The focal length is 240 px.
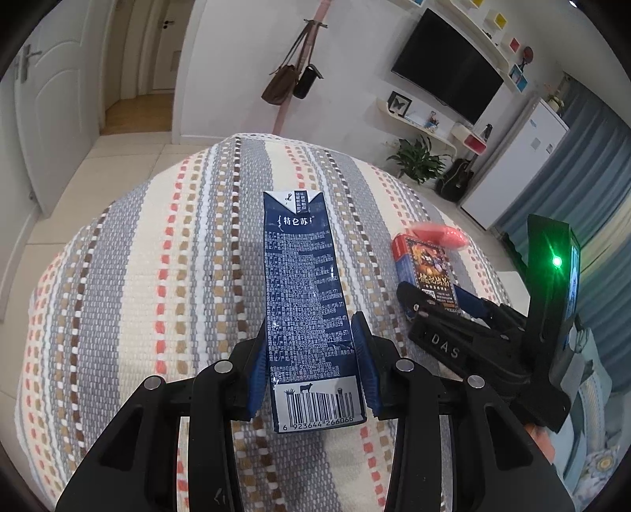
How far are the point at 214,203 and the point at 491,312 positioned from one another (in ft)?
0.881

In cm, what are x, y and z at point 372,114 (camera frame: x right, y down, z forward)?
(42.3, -111.3, 155.8)

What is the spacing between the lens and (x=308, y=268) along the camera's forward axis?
11.2 cm

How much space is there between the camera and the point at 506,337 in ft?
0.358

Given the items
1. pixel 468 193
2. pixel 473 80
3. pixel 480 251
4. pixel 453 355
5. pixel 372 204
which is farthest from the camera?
pixel 468 193

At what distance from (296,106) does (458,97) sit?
4.401 feet

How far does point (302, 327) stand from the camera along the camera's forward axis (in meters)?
0.097

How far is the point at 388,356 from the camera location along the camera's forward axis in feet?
0.266

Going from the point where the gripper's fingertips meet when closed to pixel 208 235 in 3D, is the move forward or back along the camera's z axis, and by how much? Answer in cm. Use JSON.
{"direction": "forward", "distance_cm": 5.0}

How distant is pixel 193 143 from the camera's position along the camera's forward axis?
143.3 centimetres

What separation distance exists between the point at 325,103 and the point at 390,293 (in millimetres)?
1655

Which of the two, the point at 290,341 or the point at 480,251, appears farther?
the point at 480,251

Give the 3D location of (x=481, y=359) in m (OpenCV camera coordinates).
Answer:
(0.088, 0.052, 0.099)

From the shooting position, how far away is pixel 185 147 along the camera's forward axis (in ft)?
4.573

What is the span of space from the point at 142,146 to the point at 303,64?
4.066 ft

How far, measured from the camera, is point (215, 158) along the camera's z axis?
0.750ft

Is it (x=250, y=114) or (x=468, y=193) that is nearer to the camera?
(x=250, y=114)

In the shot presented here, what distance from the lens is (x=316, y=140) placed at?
1.675 meters

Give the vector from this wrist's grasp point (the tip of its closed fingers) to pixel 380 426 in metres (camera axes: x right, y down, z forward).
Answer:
(0.047, 0.086, 0.013)

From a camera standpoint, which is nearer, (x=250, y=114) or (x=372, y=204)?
(x=372, y=204)

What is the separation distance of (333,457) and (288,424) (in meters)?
0.082

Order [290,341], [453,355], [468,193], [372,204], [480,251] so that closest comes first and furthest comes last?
[290,341], [453,355], [372,204], [480,251], [468,193]

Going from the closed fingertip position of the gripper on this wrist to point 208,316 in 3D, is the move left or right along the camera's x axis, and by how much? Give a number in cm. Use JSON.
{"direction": "left", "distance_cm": 7.2}

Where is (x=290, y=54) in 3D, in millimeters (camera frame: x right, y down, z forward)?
(-145, -1152, 976)

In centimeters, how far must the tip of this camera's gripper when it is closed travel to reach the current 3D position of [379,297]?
9.8

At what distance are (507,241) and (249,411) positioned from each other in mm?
3332

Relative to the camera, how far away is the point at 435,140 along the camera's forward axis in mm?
1837
